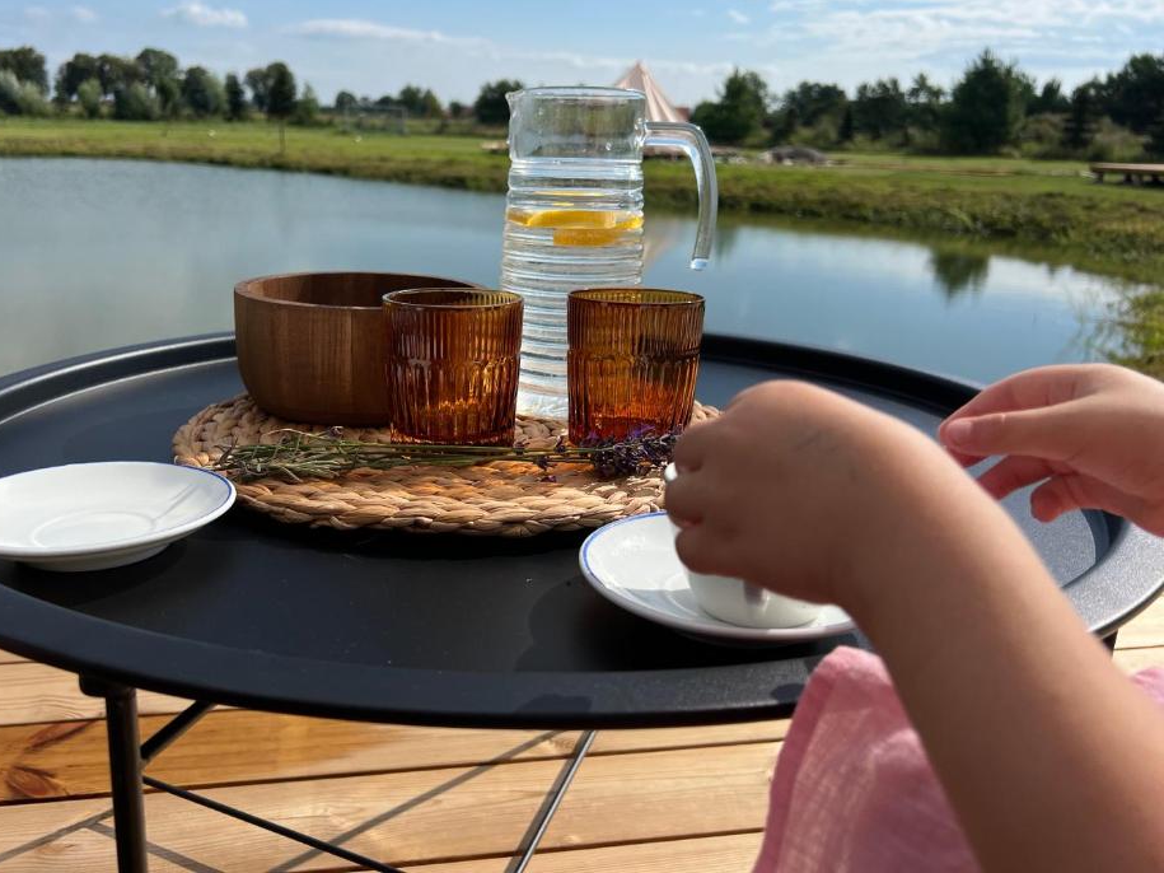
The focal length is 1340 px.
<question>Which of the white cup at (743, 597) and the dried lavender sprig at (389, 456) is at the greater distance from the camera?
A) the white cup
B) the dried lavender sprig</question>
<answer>B)</answer>
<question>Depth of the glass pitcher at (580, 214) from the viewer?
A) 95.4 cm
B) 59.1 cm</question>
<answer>A)</answer>
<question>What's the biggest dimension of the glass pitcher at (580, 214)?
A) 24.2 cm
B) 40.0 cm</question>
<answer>A)</answer>
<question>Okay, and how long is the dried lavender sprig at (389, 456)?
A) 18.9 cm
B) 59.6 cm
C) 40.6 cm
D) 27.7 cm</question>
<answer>D)</answer>
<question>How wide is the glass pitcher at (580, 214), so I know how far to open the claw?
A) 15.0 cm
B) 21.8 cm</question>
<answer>A)</answer>
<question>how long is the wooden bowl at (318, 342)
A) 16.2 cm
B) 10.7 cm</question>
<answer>A)</answer>
